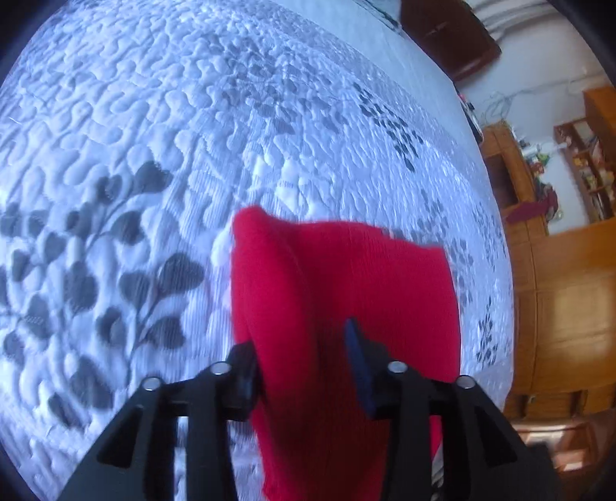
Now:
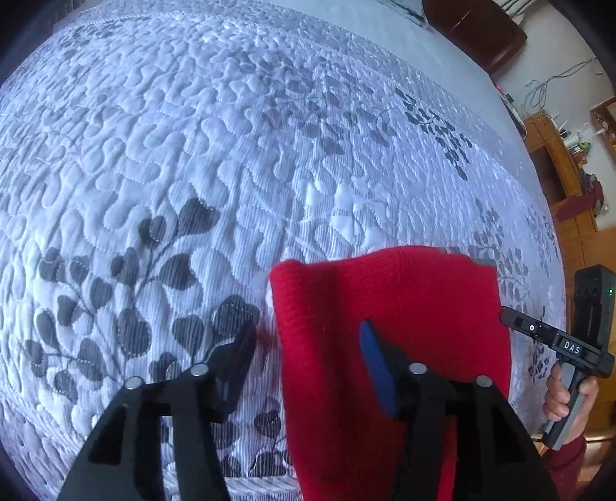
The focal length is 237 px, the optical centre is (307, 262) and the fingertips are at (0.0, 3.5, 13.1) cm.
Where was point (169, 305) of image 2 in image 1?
[118, 260]
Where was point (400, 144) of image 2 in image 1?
[350, 132]
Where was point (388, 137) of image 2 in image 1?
[339, 124]
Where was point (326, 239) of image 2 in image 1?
[271, 206]
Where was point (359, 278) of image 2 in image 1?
[315, 243]
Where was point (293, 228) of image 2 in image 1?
[241, 194]
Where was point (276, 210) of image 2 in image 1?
[225, 177]
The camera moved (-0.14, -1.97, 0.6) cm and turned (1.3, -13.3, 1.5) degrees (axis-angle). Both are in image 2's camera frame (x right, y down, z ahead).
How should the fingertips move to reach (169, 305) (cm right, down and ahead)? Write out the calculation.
Same point in image 1: (118, 260)
Lens distortion: too large to triangulate
Depth ≈ 11.1 cm
Right of the camera ≈ -7.5 cm
Down from the camera ≈ 2.3 cm
From the fingertips = (right, down, depth) − fingertips = (-7.5, 2.3, 11.1) − (0.0, 3.5, 13.1) = (-7.5, -1.2, -2.0) cm
Is that point where the fingertips would close? no
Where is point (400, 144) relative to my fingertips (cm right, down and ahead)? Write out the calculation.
Same point in image 1: (350, 132)
Lens distortion: large, but it has little effect on this depth
With the camera's turn undone = (350, 132) rotated by (-1.3, 13.3, -1.5) degrees = (406, 128)
Shift in y = 128 − 144 = -16 px
Pixels from centre = 128 − 262 = -134 px
Depth = (focal length × move down − pixels from centre × move ahead) ÷ shift = (237 × (-1.97) − (-134) × 0.6) ÷ (-16) = (-466.89 − (-80.4)) ÷ (-16) = -386.49 ÷ (-16) = 24.2 cm
Right of the camera ≈ 11.1 cm
Down from the camera ≈ -14.1 cm
From the fingertips = (right, down, depth) − fingertips = (11.1, -14.1, 24.2) − (0.0, 3.5, 13.1) = (11.1, -17.6, 11.1) cm
Is that point where the fingertips would close? no
